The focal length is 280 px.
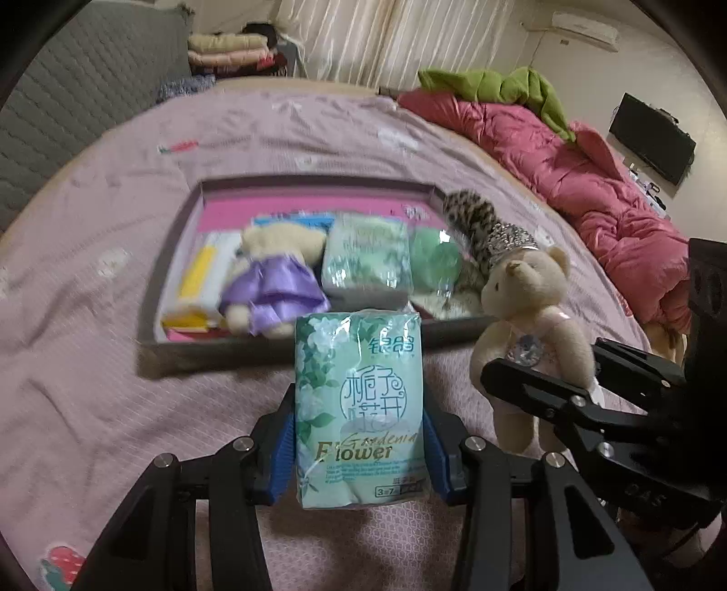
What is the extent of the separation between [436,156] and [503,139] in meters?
0.442

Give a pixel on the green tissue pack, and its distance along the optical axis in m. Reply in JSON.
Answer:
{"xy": [359, 409], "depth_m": 0.095}

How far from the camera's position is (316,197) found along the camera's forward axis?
308 mm

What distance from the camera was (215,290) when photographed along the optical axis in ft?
0.541

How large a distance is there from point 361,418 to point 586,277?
19.08 inches

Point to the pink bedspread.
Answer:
(82, 364)

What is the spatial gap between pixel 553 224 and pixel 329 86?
1.254 m

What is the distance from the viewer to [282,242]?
0.574 ft

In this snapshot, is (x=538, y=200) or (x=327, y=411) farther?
(x=538, y=200)

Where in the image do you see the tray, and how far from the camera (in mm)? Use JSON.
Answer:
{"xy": [180, 255], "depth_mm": 199}

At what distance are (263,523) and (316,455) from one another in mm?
73

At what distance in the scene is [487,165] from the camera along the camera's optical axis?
593 millimetres

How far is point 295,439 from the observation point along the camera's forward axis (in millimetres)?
94

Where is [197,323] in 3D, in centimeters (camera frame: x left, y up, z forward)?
(10.4, -0.4, 15.7)

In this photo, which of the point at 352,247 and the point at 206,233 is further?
the point at 206,233

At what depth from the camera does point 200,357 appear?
137 millimetres

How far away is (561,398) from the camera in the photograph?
93 mm

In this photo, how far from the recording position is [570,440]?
78 millimetres

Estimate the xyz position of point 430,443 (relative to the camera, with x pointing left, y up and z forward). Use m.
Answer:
(-0.024, -0.043, 0.087)

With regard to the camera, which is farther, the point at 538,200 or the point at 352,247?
the point at 538,200
